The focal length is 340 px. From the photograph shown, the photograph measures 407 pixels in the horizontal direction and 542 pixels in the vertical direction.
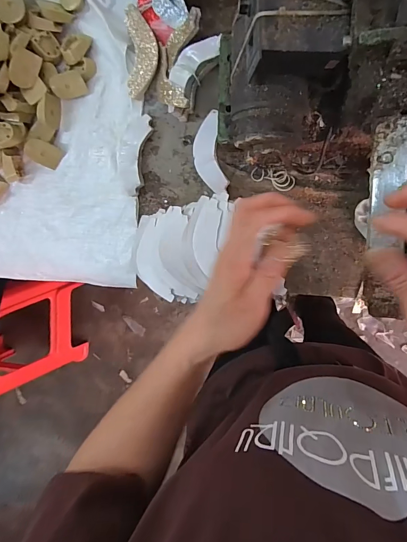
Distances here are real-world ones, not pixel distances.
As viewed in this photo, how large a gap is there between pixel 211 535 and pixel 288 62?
1.332ft

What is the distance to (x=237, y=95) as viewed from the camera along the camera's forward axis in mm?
367

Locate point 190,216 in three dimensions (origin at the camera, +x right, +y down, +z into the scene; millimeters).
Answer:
(-17, -85, 492)

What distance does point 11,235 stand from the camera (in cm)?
64.6

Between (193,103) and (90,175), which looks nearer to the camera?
(193,103)

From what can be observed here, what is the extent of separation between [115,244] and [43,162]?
19.1 centimetres

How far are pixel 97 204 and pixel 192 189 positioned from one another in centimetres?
17.2

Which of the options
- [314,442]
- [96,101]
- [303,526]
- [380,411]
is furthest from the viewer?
[96,101]

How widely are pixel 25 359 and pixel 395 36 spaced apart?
5.546ft

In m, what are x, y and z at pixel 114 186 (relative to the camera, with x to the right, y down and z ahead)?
(-0.149, -0.152, 0.578)

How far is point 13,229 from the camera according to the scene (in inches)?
25.25

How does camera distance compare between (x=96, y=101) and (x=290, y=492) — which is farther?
(x=96, y=101)

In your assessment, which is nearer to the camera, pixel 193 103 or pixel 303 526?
pixel 303 526

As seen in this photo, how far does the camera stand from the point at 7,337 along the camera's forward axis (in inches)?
57.48

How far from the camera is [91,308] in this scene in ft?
4.52

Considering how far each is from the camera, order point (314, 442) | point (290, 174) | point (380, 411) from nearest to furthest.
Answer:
point (314, 442) → point (380, 411) → point (290, 174)

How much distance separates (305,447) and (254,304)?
0.10 m

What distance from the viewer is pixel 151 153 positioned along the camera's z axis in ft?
1.83

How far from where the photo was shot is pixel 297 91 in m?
0.35

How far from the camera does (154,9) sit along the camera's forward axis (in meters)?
0.49

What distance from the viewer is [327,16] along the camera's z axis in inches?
11.13

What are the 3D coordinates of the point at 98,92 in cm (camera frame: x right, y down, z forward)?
(-17.8, -31.3, 56.4)

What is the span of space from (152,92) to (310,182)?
0.30 m
